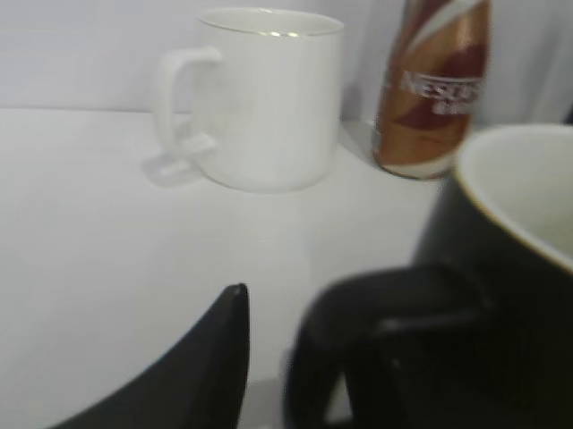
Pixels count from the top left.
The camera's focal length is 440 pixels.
> Determine if the cup located at column 267, row 64 is positioned left of the end effector. True or false?
True
> How much does the wrist need to advance for the fingertips to be even with the cup located at column 267, row 64?
125 mm
